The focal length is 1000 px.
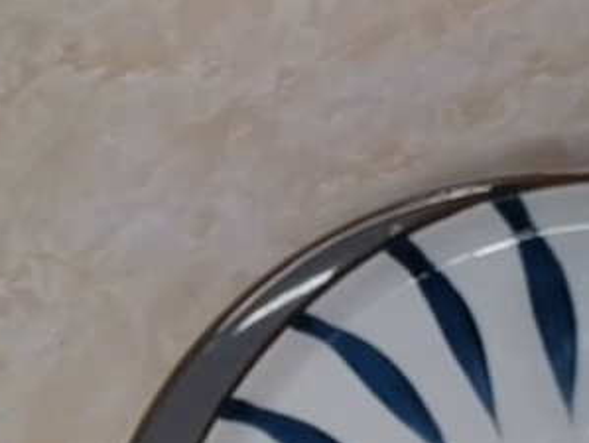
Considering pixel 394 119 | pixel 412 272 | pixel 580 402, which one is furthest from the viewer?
pixel 394 119

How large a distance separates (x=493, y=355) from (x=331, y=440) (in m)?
0.042

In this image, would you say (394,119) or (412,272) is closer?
(412,272)

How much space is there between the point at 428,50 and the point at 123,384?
0.128 m

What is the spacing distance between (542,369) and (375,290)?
4.2 centimetres

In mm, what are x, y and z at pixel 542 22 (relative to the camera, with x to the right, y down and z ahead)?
(66, -53, 261)

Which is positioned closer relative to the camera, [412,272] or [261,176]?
[412,272]

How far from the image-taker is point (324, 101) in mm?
285

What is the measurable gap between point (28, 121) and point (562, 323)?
8.20 inches

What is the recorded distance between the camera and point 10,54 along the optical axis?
1.179 ft

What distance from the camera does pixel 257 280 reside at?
0.897ft

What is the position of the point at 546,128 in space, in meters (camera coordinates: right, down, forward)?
(0.064, -0.024, 0.250)

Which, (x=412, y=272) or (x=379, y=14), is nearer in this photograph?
(x=412, y=272)

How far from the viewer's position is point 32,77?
1.145 ft

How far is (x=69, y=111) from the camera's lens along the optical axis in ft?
1.094

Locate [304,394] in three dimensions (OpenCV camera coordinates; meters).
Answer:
(0.002, 0.040, 0.229)

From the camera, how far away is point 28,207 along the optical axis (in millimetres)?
327

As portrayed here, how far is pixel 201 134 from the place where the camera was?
0.993ft

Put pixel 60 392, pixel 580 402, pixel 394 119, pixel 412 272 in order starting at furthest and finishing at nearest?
1. pixel 60 392
2. pixel 394 119
3. pixel 412 272
4. pixel 580 402

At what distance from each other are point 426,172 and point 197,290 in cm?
7.3

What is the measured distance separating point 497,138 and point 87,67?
0.150 metres

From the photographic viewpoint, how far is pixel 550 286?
8.27 inches

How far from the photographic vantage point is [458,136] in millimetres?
261
